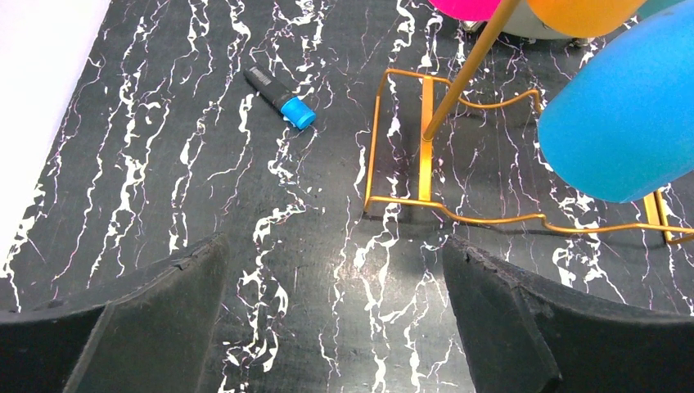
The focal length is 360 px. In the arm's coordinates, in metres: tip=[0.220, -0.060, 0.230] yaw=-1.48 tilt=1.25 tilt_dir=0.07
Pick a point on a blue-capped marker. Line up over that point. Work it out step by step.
Blue-capped marker: pixel (285, 101)
Where the gripper would land: (324, 297)
Gap right in the picture ≈ -0.050 m
Gap up in the picture ≈ 0.214 m
Picture right, in the arm's axes = (cos(yaw), sin(yaw)) = (cos(-1.48), sin(-1.48)) = (0.091, -0.996)
Picture up, in the arm's axes = (-sin(yaw), cos(yaw)) = (0.996, 0.091)
Move = gap right · picture right + gap up · picture up = -0.050 · (0.091, -0.996) + 0.214 · (0.996, 0.091) = (0.209, 0.069) m
Target = tip + move = (0.220, -0.060) + (0.209, 0.069) = (0.429, 0.009) m
Length of the move = √(0.209² + 0.069²) = 0.220 m
Lined up to begin with (within 0.02 m)? 0.220 ≥ 0.02, so no
